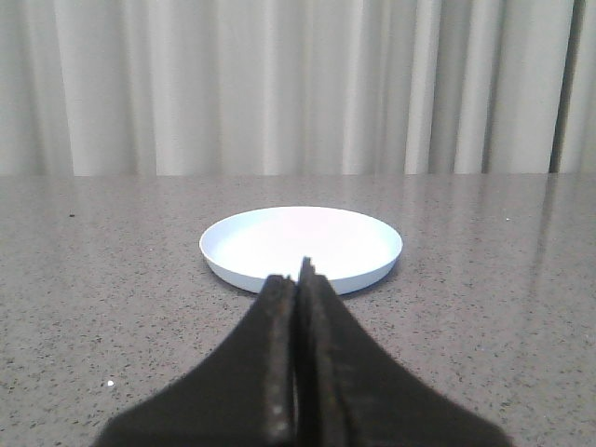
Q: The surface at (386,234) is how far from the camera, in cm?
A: The camera is 44cm from the surface at (386,234).
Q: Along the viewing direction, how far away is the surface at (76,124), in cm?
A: Depth: 72cm.
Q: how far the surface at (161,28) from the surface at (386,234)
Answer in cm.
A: Roughly 47cm.
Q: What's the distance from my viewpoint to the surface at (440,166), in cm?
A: The depth is 78cm.
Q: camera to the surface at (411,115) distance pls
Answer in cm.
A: The surface at (411,115) sits about 75cm away.
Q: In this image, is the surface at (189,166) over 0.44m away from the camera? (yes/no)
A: Yes
